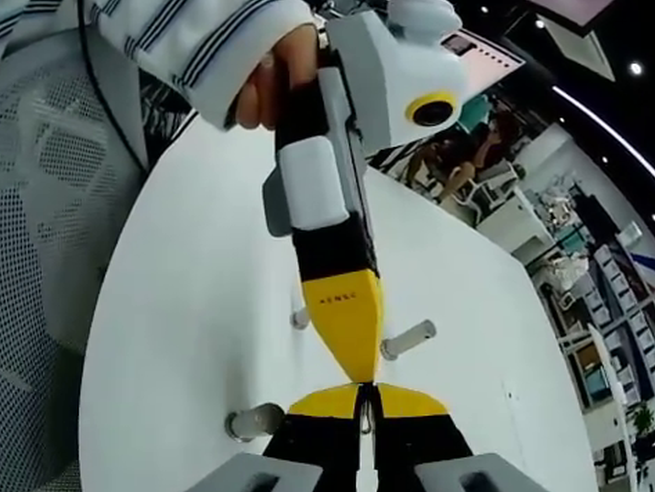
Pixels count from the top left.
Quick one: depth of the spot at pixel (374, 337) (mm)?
102
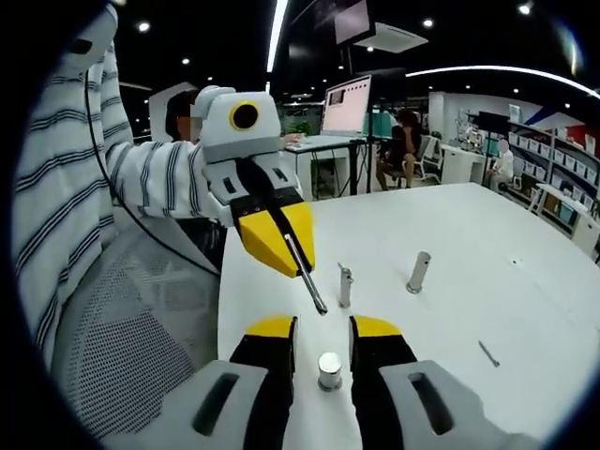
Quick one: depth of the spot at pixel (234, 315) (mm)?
251
